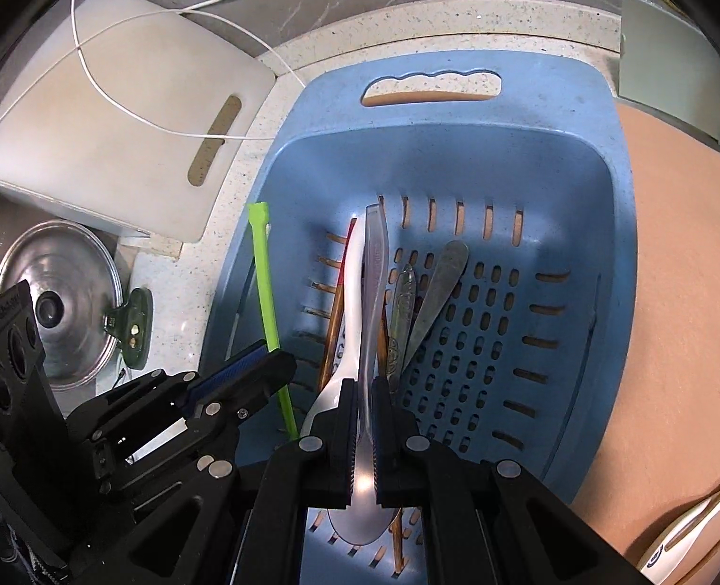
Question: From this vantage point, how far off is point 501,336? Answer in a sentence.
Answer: The depth of point 501,336 is 12.7 centimeters.

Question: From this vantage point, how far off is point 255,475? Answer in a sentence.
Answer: The depth of point 255,475 is 6.2 centimeters.

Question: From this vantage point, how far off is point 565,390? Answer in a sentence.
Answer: The depth of point 565,390 is 8.5 centimeters.

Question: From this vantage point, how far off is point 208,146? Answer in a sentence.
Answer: The depth of point 208,146 is 28.9 centimeters.

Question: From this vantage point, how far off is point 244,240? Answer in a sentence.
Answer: The depth of point 244,240 is 14.7 centimeters.

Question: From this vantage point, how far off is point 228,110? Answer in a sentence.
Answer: The depth of point 228,110 is 29.6 centimeters.

